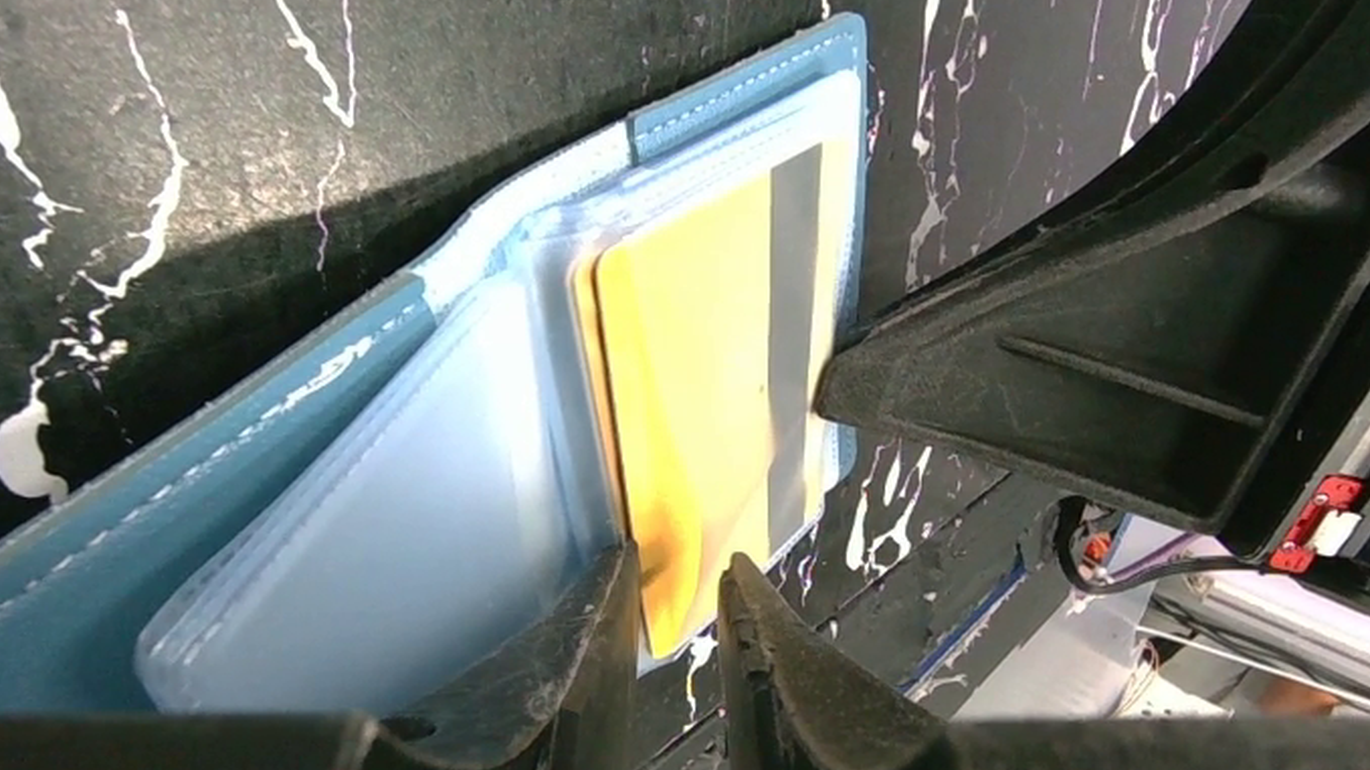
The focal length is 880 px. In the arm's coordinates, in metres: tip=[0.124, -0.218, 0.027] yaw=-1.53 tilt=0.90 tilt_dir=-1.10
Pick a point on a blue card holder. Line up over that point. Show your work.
Blue card holder: at (9, 639)
Where the gripper would land: (673, 561)
Gap right in the picture ≈ -0.085 m
Gap up in the picture ≈ 0.035 m, after correcting for the viewing angle (in raw pixels, the point is below the landing spot)
Picture right, in the arm's axes = (cos(yaw), sin(yaw)) = (cos(-1.53), sin(-1.53)) = (0.041, -0.999)
Picture up, in the arm's axes = (-sin(yaw), cos(yaw)) = (0.999, 0.041)
Move = gap right × picture right + gap up × picture up = -0.085 × (0.041, -0.999) + 0.035 × (0.999, 0.041) = (0.031, 0.086) m
Target = tip + move = (0.124, -0.218) + (0.031, 0.086) = (0.155, -0.132) m
Length of the move = √(0.031² + 0.086²) = 0.091 m
Lined up before moving (within 0.02 m)? 0.091 ≥ 0.02, so no
